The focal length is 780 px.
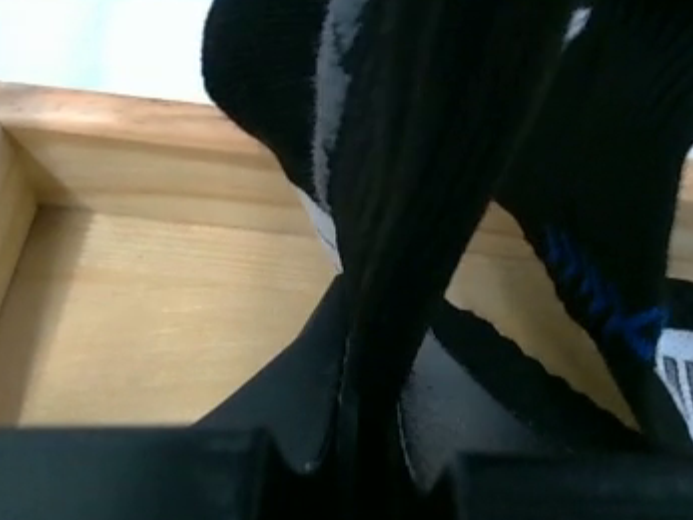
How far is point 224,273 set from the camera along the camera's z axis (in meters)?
0.260

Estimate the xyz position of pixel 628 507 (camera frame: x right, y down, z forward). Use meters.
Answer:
(0.012, 0.010, 0.033)

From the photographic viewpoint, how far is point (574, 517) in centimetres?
3.3

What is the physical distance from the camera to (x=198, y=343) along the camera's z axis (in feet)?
0.814

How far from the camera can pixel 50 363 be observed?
0.243 m

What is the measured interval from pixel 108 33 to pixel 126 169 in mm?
102

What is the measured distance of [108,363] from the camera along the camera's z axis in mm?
243

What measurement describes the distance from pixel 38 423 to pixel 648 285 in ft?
0.571

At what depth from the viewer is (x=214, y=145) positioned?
232 millimetres

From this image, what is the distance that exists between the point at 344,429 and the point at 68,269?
19.7cm

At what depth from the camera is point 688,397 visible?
0.737ft

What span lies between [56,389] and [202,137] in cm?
8.7

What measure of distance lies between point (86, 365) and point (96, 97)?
0.081 meters

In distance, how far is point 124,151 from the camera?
237 mm

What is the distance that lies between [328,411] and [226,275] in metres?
0.178

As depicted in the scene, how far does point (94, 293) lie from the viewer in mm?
254

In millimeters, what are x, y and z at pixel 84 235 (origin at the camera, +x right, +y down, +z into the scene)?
(-88, -9, 263)

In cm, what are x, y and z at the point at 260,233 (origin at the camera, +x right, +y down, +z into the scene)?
(-2.9, -1.0, 26.7)
